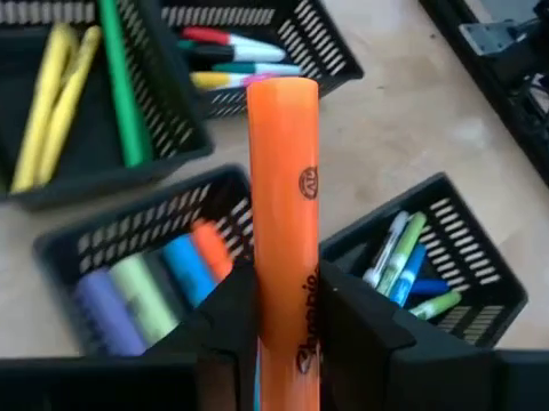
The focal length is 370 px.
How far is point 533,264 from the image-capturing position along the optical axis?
15.74 inches

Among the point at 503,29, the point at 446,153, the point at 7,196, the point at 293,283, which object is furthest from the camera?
the point at 503,29

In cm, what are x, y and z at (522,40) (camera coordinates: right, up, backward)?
(30.2, 20.2, -47.6)

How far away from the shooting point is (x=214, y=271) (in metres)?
0.205

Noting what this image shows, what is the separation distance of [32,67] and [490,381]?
27.3cm

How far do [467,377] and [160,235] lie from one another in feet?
0.614

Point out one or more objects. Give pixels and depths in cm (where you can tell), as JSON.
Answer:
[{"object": "orange highlighter", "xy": [285, 217], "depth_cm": 8.6}, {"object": "black mesh tray", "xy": [65, 257]}]

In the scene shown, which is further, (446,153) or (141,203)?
(446,153)

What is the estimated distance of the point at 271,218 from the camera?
0.086m

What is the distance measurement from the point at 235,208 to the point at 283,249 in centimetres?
13.1

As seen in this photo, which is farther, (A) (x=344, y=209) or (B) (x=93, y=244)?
(A) (x=344, y=209)

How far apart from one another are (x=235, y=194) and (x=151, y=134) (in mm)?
76

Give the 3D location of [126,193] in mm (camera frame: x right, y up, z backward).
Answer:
(-92, 7, -224)

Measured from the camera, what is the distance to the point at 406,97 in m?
0.413

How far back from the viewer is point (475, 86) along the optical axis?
498 mm

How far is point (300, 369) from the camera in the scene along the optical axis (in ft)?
0.295

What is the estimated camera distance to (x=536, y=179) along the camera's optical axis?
0.473 meters

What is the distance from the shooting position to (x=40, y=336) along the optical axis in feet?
0.565
